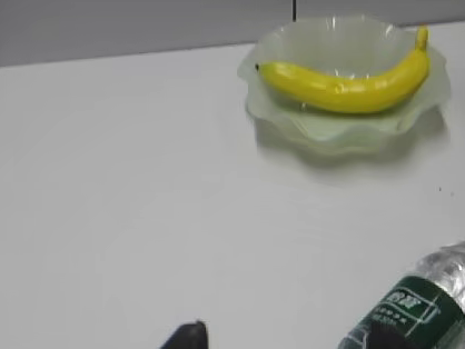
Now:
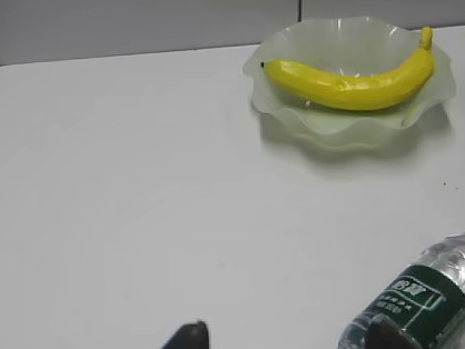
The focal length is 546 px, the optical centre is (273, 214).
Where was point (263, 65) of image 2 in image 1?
[257, 67]
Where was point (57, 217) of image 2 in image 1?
[52, 225]
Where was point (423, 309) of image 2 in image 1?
[418, 322]
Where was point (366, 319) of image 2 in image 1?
[361, 332]
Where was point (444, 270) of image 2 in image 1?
[439, 281]
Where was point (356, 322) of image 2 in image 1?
[351, 336]
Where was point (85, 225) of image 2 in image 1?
[80, 233]
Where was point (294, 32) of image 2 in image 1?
[288, 32]
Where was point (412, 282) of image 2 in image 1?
[407, 294]
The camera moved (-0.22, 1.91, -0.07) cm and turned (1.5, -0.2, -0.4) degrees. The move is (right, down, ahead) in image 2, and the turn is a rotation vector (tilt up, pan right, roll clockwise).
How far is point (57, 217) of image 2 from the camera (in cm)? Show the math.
In image 1: (52, 225)
Lens distortion: small
Without the rotation = (52, 225) rotated by (-1.5, 0.2, 0.4) degrees = (54, 238)
Disparity in y = 238 - 217 = 21 px
Pixels from centre = 238 - 214 = 24 px
Depth = (focal length * move down - pixels from centre * move ahead) / disparity = (546 * 1.91 - 24 * (-0.07)) / 21 = (1042.86 - (-1.68)) / 21 = 1044.54 / 21 = 49.7 cm
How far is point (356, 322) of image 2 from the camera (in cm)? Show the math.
In image 1: (351, 336)
Lens distortion: small
Without the rotation = (351, 336) rotated by (-1.5, 0.2, 0.4) degrees = (353, 352)
Disparity in y = 352 - 322 = 30 px
Pixels from centre = 352 - 214 = 138 px
Depth = (focal length * move down - pixels from centre * move ahead) / disparity = (546 * 1.91 - 138 * (-0.07)) / 30 = (1042.86 - (-9.66)) / 30 = 1052.52 / 30 = 35.1 cm
